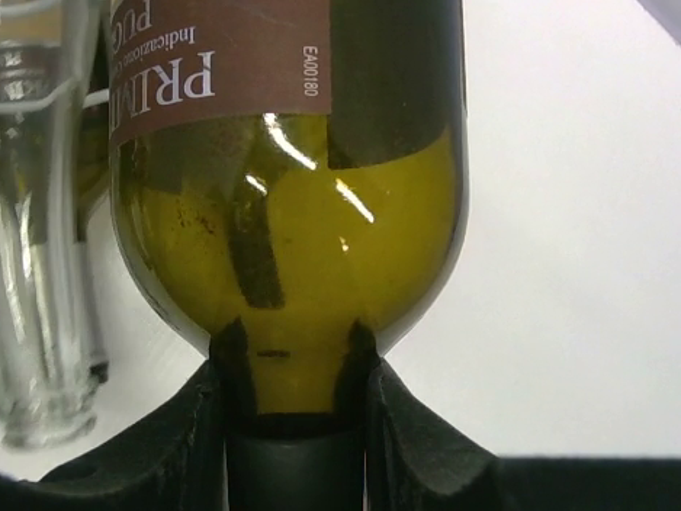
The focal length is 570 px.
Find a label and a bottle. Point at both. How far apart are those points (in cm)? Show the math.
Label: pixel (222, 19), depth: about 9.6 cm
Bottle: pixel (289, 131), depth: about 9.9 cm
Offset in the image plane: about 2.2 cm
Depth offset = 9.9 - 9.6 = 0.3 cm
Distance = sqrt(offset in the image plane^2 + depth offset^2) = sqrt(2.2^2 + 0.3^2) = 2.2 cm
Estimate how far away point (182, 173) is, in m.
0.103
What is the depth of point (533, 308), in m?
0.404
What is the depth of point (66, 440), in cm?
18.5
